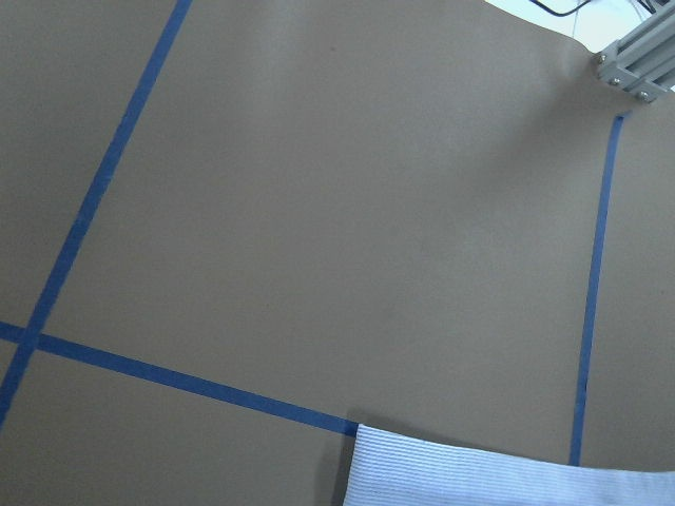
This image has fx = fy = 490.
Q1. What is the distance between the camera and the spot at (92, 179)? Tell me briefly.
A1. Close to 33.4 cm.

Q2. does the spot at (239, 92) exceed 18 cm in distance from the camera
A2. yes

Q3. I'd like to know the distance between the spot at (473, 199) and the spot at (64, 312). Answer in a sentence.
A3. My estimate is 31.5 cm.

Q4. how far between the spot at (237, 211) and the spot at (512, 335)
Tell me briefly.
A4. About 23.5 cm apart.

